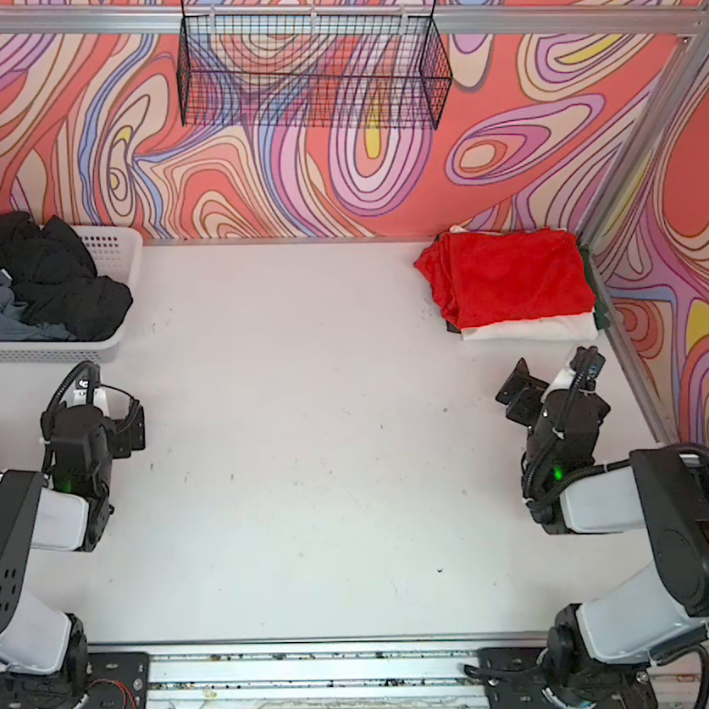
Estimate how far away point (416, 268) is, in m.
1.162
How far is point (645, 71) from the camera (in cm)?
101.9
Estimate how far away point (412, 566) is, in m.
0.849
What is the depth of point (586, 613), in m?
0.652
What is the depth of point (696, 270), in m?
0.962
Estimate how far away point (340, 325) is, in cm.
111.0
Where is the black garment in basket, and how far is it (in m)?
(52, 271), 1.068 m
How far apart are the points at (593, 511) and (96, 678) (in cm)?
60.0
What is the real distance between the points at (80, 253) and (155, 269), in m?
0.181
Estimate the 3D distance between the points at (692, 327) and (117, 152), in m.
1.015
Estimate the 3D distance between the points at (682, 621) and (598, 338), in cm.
65.4
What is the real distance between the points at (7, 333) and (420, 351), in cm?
69.3
